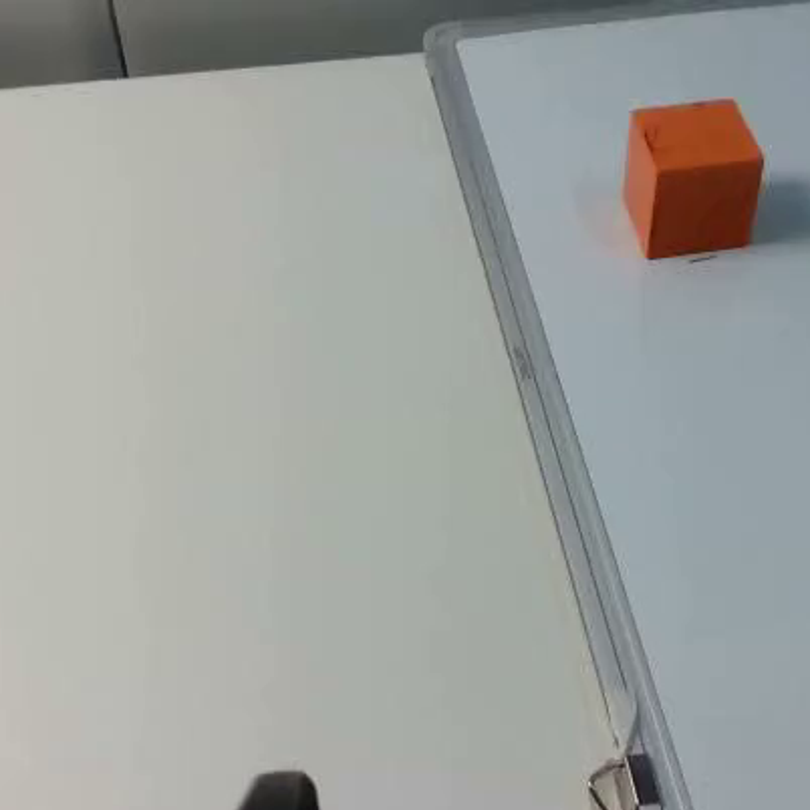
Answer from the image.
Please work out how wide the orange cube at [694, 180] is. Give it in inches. 2.6
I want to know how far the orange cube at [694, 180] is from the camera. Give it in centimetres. 57.0
